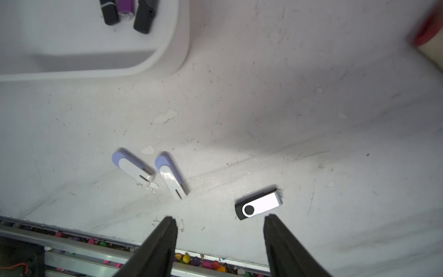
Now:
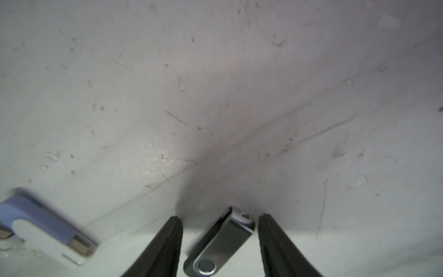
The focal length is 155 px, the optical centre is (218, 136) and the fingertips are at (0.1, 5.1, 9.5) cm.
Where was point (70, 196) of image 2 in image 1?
[188, 161]
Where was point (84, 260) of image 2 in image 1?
[184, 196]
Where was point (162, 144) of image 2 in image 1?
[240, 144]
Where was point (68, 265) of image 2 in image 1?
[175, 197]
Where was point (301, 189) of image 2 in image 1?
[302, 182]
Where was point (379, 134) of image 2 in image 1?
[341, 161]
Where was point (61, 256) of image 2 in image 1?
[175, 190]
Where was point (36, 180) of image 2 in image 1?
[175, 150]
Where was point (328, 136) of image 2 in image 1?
[317, 157]
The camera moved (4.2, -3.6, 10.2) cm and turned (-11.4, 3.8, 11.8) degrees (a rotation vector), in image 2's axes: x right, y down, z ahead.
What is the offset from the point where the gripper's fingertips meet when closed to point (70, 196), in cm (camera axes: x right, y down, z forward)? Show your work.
In image 1: (188, 161)
Lens distortion: small
Without the rotation = (188, 161) rotated by (11.4, -3.8, -11.8) degrees = (180, 137)
Shift in x = 180 - 70 = 110 px
Pixels from centre = 180 - 218 = -38 px
Depth = (focal length · move right - pixels from centre · move ahead) / shift = (155 · 4.2 - (-38) · 10.2) / 110 = (651 - (-387.6)) / 110 = 1038.6 / 110 = 9.4 cm
Right of the camera ≈ -9.0 cm
Down from the camera ≈ 3.4 cm
From the fingertips = (right, down, depth) - fingertips = (-9.0, 3.4, 9.4) - (0.1, 5.1, 9.5) = (-9.1, -1.7, -0.1) cm
Would the fingertips close on that exact spot? no
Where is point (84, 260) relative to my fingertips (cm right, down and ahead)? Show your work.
In image 1: (184, 196)
Lens distortion: small
Without the rotation = (184, 196) rotated by (11.4, -3.8, -11.8) degrees = (185, 170)
Shift in x = 185 - 84 = 101 px
Pixels from centre = 185 - 218 = -33 px
Depth = (focal length · move right - pixels from centre · move ahead) / shift = (155 · 4.2 - (-33) · 10.2) / 101 = (651 - (-336.6)) / 101 = 987.6 / 101 = 9.8 cm
Right of the camera ≈ -8.5 cm
Down from the camera ≈ 7.3 cm
From the fingertips = (right, down, depth) - fingertips = (-8.5, 7.3, 9.8) - (0.1, 5.1, 9.5) = (-8.6, 2.2, 0.3) cm
Would the fingertips close on that exact spot? no
